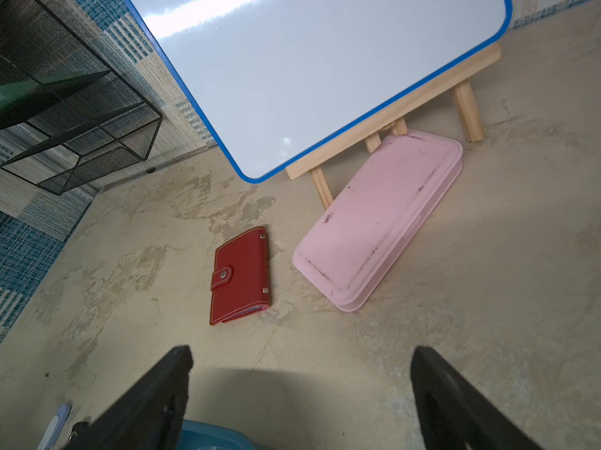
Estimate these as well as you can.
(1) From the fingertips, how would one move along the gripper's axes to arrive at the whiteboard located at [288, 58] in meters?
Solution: 0.015 m left, 0.099 m up and 0.225 m forward from the fingertips.
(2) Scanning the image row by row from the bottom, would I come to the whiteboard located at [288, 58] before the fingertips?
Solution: No.
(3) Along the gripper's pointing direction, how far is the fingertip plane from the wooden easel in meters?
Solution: Looks like 0.213 m.
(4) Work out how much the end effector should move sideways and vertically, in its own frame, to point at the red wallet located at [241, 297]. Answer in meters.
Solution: Aligning the claw with the red wallet located at [241, 297] in the end effector's frame takes 0.072 m left and 0.133 m down.
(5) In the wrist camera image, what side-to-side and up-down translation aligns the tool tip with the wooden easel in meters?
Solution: 0.143 m right and 0.082 m up should do it.
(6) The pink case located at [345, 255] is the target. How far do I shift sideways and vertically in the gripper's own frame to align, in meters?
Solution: Aligning the claw with the pink case located at [345, 255] in the gripper's frame takes 0.043 m right and 0.064 m down.
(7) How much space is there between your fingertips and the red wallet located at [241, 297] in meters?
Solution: I'd put it at 0.229 m.
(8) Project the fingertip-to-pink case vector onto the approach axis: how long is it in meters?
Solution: 0.155 m more.
